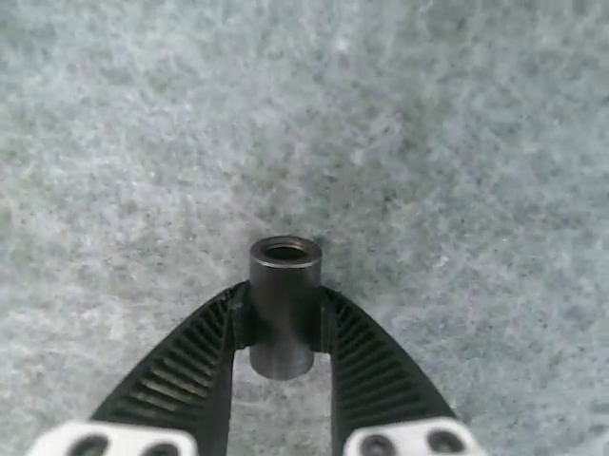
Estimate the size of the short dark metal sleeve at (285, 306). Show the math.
True span ≈ 3.9 cm
Endpoints: (285, 237), (285, 379)
Apparent span = 379 − 237 = 142 px
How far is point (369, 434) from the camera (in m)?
0.07
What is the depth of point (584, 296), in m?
0.13
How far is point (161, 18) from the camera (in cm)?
10.7
